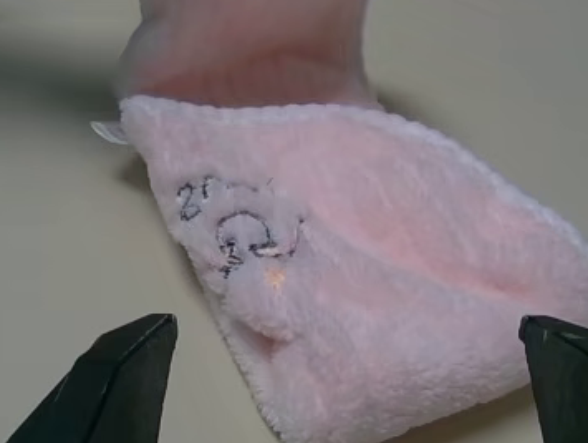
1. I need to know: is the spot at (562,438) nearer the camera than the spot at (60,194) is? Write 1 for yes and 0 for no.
1
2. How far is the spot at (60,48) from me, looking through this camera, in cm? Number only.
34.8
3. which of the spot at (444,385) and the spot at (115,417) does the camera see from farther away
spot at (444,385)
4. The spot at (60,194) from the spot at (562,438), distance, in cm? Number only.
20.8
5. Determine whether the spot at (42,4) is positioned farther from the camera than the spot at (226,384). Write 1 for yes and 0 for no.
1
